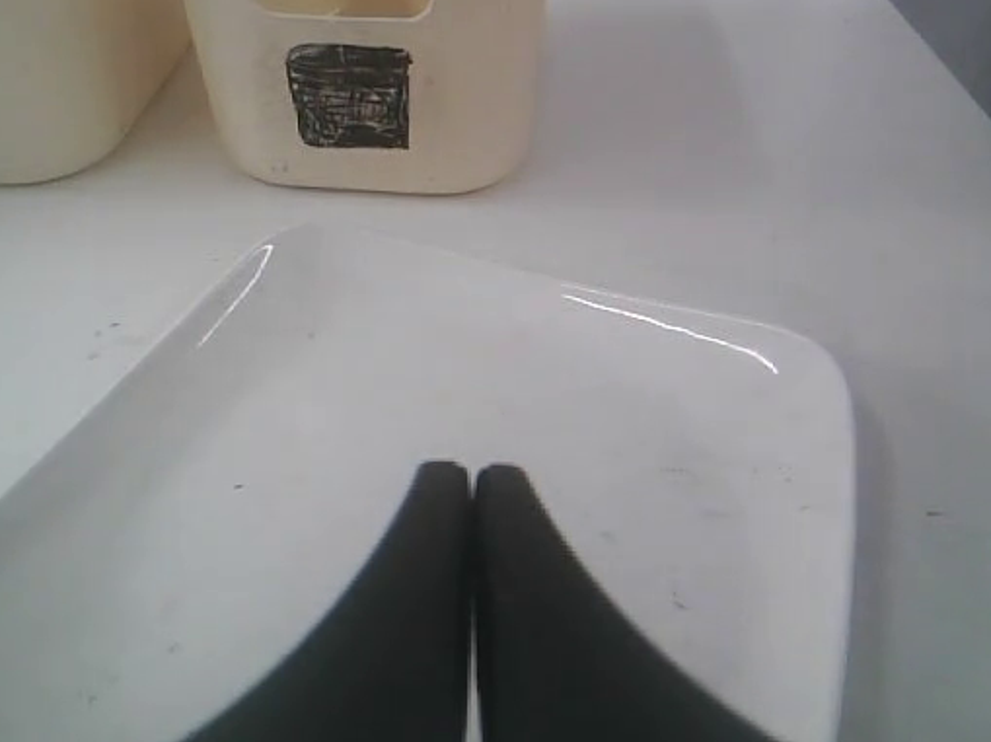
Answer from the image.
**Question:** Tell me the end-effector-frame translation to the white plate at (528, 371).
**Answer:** 2.6 cm right / 9.3 cm down / 23.2 cm forward

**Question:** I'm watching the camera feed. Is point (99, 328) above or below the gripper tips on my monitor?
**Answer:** above

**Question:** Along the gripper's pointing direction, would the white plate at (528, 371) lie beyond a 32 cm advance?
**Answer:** no

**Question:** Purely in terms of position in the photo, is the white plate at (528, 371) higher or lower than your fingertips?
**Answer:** higher

